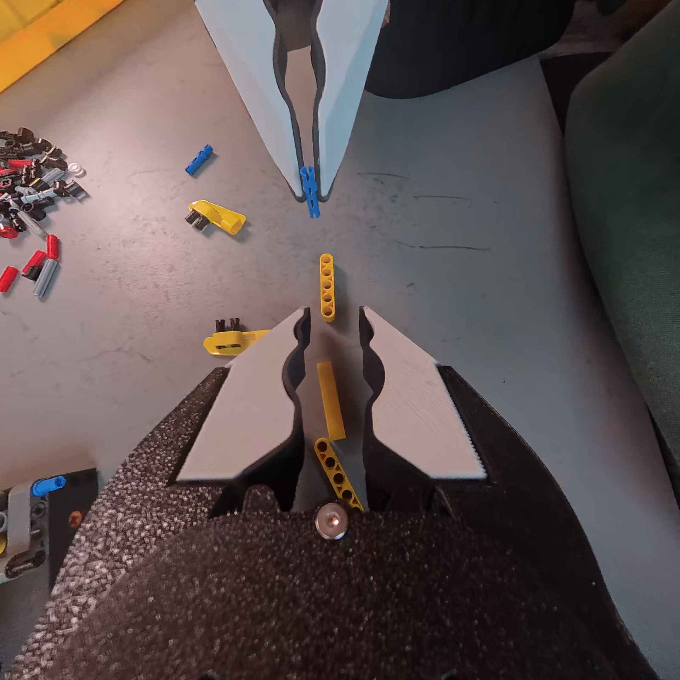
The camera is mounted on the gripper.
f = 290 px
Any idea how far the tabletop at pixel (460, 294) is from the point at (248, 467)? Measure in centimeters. roughly 14.7 cm
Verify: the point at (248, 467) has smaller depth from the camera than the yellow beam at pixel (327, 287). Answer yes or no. yes
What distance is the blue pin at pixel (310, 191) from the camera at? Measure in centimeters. roughly 11.7 cm
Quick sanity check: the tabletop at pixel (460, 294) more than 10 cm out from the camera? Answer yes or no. yes
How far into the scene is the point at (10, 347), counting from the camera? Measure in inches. roughly 6.3 in
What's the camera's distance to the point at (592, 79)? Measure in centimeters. roughly 17.6 cm
